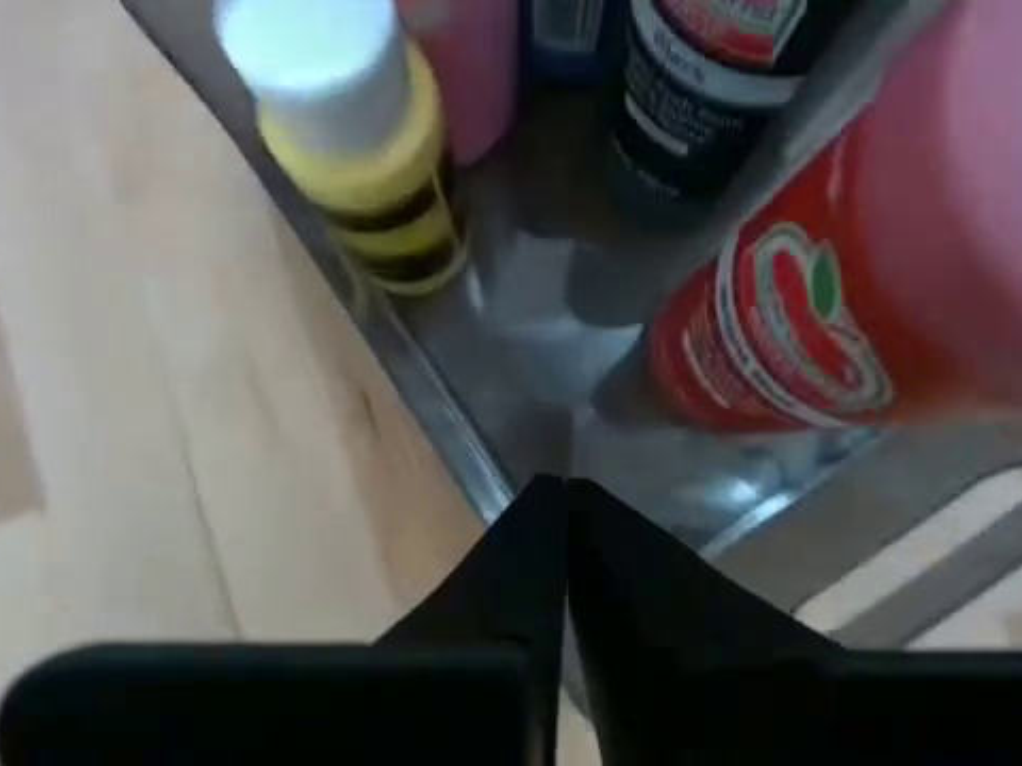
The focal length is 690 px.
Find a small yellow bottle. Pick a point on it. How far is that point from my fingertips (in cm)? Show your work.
Where the fingertips would meet: pixel (568, 503), depth ≈ 10.9 cm
Small yellow bottle: pixel (333, 67), depth ≈ 10.5 cm
Ahead = object depth − fingertip depth = 10.5 − 10.9 = -0.4 cm
Right of the fingertips ≈ -3.6 cm
Down from the fingertips ≈ -6.7 cm
Distance = √(ahead² + right² + down²) = √((-0.4)² + (-3.6)² + (-6.7)²) = 7.6 cm
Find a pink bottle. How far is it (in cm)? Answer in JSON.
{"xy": [465, 30], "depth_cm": 14.6}
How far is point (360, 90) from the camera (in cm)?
10.9
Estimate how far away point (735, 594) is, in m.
0.068
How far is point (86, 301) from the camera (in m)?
0.209
